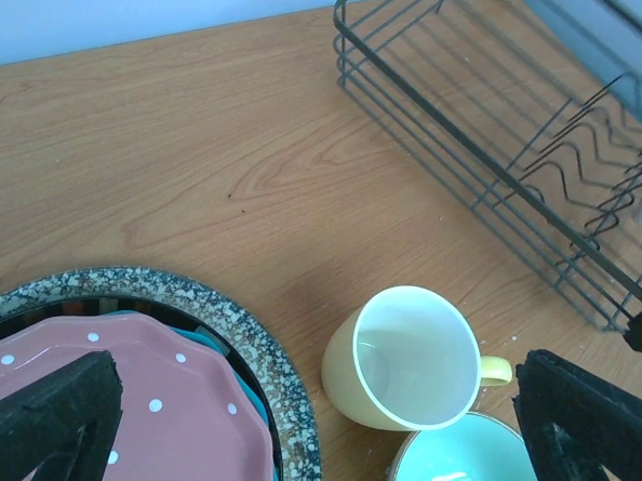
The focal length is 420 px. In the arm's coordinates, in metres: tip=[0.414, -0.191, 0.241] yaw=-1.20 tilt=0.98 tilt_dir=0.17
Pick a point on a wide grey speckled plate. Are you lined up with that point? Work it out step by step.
Wide grey speckled plate: pixel (182, 292)
Where the gripper would land, going straight down: (229, 428)
Error right in the image: about -0.038 m
Error up in the image: about 0.090 m
Image right, in the arm's axes = (cos(yaw), sin(yaw)) = (cos(-1.20), sin(-1.20)) = (0.362, -0.932)
Image up, in the arm's axes = (-sin(yaw), cos(yaw)) = (0.932, 0.362)
Move = error right * image right + error up * image up = -0.038 * (0.362, -0.932) + 0.090 * (0.932, 0.362) = (0.070, 0.068) m
Target = tip + move = (0.414, -0.191) + (0.070, 0.068) = (0.484, -0.123) m
Distance to move = sqrt(0.070^2 + 0.068^2) = 0.098 m
Lined up (within 0.02 m)? 0.098 >= 0.02, so no
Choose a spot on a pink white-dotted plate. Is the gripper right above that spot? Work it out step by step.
Pink white-dotted plate: pixel (191, 426)
Where the gripper would land, going straight down: (229, 428)
Error right in the image: about -0.021 m
Error up in the image: about 0.001 m
Image right, in the arm's axes = (cos(yaw), sin(yaw)) = (cos(-1.20), sin(-1.20)) = (0.362, -0.932)
Image up, in the arm's axes = (-sin(yaw), cos(yaw)) = (0.932, 0.362)
Move = error right * image right + error up * image up = -0.021 * (0.362, -0.932) + 0.001 * (0.932, 0.362) = (-0.007, 0.020) m
Target = tip + move = (0.414, -0.191) + (-0.007, 0.020) = (0.407, -0.171) m
Distance to move = sqrt((-0.007)^2 + 0.020^2) = 0.021 m
Lined up (within 0.02 m)? 0.021 >= 0.02, so no
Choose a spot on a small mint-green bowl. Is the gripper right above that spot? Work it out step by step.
Small mint-green bowl: pixel (478, 449)
Where the gripper would land, going straight down: (229, 428)
Error right in the image: about 0.172 m
Error up in the image: about -0.010 m
Image right, in the arm's axes = (cos(yaw), sin(yaw)) = (cos(-1.20), sin(-1.20)) = (0.362, -0.932)
Image up, in the arm's axes = (-sin(yaw), cos(yaw)) = (0.932, 0.362)
Move = error right * image right + error up * image up = 0.172 * (0.362, -0.932) + (-0.010) * (0.932, 0.362) = (0.053, -0.164) m
Target = tip + move = (0.414, -0.191) + (0.053, -0.164) = (0.467, -0.355) m
Distance to move = sqrt(0.053^2 + (-0.164)^2) = 0.172 m
Lined up (within 0.02 m)? 0.172 >= 0.02, so no
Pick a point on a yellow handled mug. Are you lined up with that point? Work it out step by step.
Yellow handled mug: pixel (405, 368)
Where the gripper would land, going straight down: (229, 428)
Error right in the image: about 0.129 m
Error up in the image: about 0.044 m
Image right, in the arm's axes = (cos(yaw), sin(yaw)) = (cos(-1.20), sin(-1.20)) = (0.362, -0.932)
Image up, in the arm's axes = (-sin(yaw), cos(yaw)) = (0.932, 0.362)
Move = error right * image right + error up * image up = 0.129 * (0.362, -0.932) + 0.044 * (0.932, 0.362) = (0.088, -0.104) m
Target = tip + move = (0.414, -0.191) + (0.088, -0.104) = (0.502, -0.295) m
Distance to move = sqrt(0.088^2 + (-0.104)^2) = 0.136 m
Lined up (within 0.02 m)? 0.136 >= 0.02, so no
